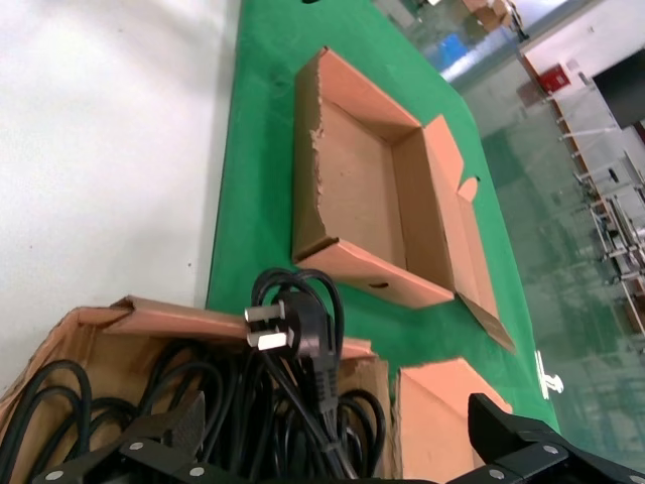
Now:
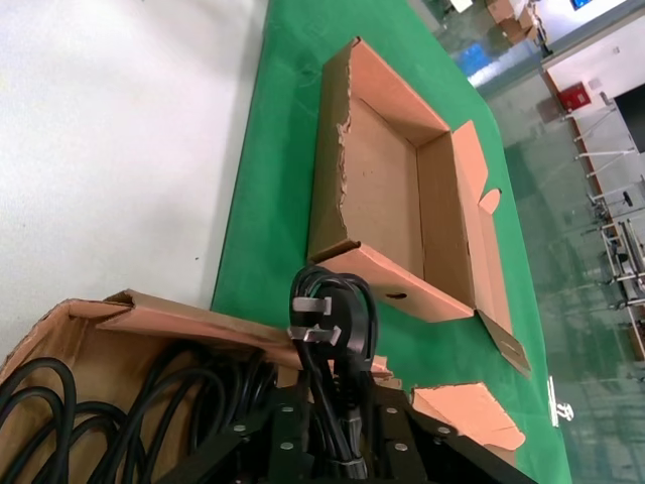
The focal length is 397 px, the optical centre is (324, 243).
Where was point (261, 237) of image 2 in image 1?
[247, 241]
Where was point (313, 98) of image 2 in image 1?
[288, 107]
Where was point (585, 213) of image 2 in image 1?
[573, 192]
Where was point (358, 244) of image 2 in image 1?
[336, 240]
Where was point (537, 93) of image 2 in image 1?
[517, 78]
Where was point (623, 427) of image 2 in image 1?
[626, 400]
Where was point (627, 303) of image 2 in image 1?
[620, 277]
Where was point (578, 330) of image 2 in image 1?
[575, 308]
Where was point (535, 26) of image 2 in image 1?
[509, 13]
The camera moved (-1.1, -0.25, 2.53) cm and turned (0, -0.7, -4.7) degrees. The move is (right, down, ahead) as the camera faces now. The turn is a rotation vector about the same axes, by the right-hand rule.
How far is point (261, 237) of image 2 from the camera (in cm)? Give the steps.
In image 1: (247, 241)
Lens distortion: small
Corrected for the turn = (247, 241) rotated by (0, 0.7, 4.7) degrees = (252, 235)
Disparity in x = 252 - 261 = -9 px, too small to triangulate
Estimated depth ≈ 28.8 cm
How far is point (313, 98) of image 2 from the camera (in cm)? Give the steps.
In image 1: (288, 107)
Lens distortion: small
Corrected for the turn = (288, 107) rotated by (0, 0.7, 4.7) degrees = (304, 105)
Disparity in x = 304 - 313 = -9 px, too small to triangulate
Estimated depth ≈ 39.3 cm
